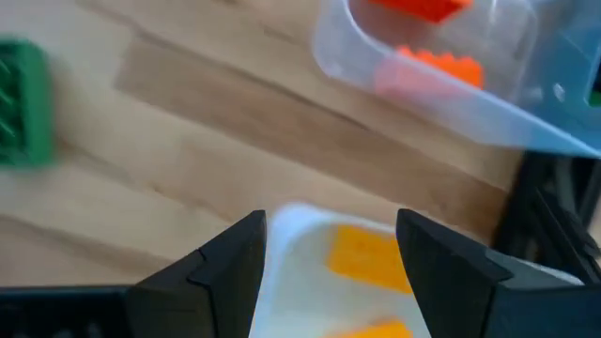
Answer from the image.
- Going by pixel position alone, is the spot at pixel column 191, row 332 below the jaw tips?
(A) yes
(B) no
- (A) yes
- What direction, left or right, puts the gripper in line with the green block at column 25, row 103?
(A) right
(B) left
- (B) left
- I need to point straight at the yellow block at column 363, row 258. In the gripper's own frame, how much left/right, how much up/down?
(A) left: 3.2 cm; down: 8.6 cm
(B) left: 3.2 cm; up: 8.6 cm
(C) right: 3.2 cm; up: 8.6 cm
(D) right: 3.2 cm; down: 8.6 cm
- (D) right: 3.2 cm; down: 8.6 cm
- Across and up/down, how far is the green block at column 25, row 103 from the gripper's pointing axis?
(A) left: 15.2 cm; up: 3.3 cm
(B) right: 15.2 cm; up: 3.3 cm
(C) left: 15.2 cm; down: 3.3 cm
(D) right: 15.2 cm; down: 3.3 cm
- (A) left: 15.2 cm; up: 3.3 cm
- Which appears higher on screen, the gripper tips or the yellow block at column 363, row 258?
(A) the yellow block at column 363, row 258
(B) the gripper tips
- (B) the gripper tips
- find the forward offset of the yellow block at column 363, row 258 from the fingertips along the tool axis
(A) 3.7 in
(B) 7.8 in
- (A) 3.7 in
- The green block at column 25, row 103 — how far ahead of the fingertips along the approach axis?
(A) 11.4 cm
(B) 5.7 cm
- (B) 5.7 cm
